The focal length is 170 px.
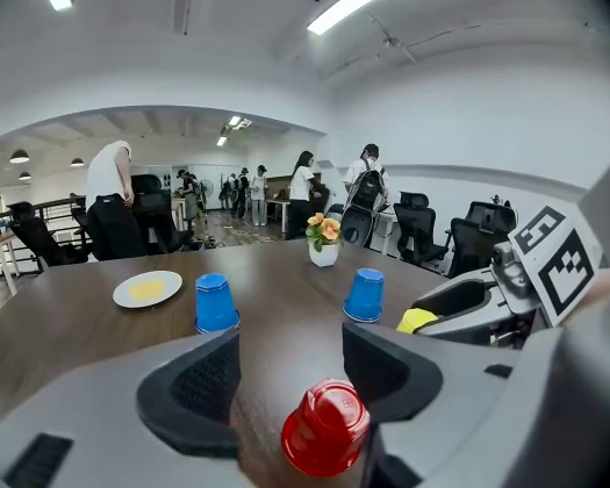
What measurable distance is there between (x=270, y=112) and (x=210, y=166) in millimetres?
3024

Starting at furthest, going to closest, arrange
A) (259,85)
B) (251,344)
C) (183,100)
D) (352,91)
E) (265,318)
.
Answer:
(352,91), (259,85), (183,100), (265,318), (251,344)

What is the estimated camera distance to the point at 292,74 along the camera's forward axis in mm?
2239

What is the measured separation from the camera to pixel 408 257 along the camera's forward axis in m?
1.981

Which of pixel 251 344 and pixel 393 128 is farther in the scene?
pixel 393 128

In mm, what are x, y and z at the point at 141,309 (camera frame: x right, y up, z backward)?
(-301, -127, -239)

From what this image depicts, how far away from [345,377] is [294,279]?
0.260m

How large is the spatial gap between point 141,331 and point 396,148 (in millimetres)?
2969

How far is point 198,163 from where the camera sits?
4131 mm

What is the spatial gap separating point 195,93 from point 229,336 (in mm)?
2942

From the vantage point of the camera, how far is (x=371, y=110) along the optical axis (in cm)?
232.1

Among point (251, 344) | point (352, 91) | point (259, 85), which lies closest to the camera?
point (251, 344)

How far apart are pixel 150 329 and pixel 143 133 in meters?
5.635

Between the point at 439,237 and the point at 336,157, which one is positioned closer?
the point at 439,237

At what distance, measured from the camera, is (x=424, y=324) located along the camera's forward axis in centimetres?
16.0

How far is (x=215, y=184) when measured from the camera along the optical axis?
458.1cm

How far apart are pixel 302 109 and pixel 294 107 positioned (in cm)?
16.2

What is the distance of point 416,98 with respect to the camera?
1762mm

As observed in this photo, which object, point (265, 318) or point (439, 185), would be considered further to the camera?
point (439, 185)

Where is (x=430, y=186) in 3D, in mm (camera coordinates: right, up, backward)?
(1689, 751, -2045)

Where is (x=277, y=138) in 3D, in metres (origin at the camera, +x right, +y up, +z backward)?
(-0.742, 2.953, -4.418)

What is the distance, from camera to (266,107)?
87.59 inches

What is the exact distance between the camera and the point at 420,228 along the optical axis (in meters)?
1.710
